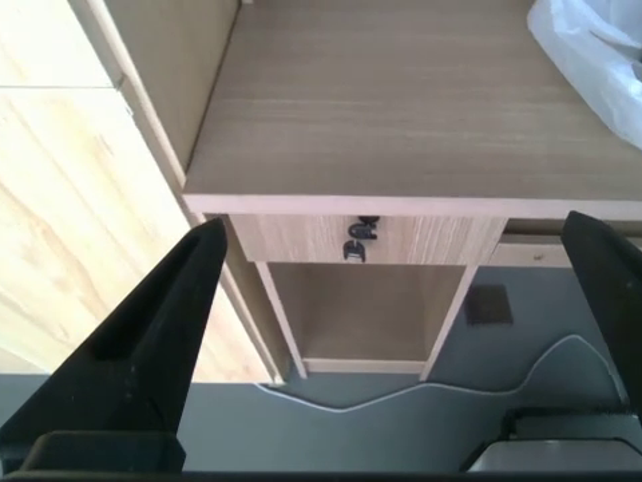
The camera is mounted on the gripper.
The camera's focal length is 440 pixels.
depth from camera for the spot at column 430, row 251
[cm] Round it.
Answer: about 50 cm
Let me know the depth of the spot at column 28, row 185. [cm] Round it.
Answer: about 43 cm
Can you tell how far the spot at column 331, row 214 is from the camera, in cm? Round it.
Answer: about 45 cm
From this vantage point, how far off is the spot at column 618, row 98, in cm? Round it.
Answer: about 37 cm
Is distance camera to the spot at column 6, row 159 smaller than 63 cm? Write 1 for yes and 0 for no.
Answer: 1
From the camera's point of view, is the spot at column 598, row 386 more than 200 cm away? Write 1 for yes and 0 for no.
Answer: 0
